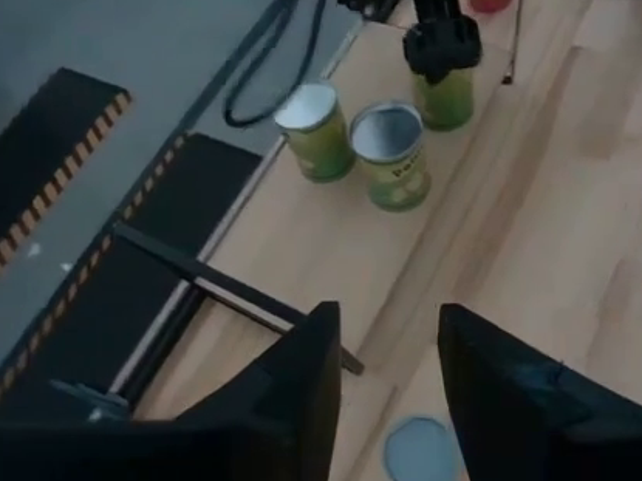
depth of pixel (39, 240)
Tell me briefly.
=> Its depth is about 1.89 metres.
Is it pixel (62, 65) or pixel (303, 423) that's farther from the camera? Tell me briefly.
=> Pixel (62, 65) sits farther back.
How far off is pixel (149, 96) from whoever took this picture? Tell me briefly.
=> I'd say 2.09 metres.
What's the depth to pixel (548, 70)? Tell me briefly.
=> Close to 0.60 metres.
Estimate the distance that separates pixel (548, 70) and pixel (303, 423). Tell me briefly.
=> Roughly 0.65 metres in a straight line.
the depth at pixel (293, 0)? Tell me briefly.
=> Close to 2.12 metres.
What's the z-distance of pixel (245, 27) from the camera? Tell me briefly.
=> 2.15 metres or so.
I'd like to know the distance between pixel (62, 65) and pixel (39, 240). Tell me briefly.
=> Best guess: 0.93 metres.
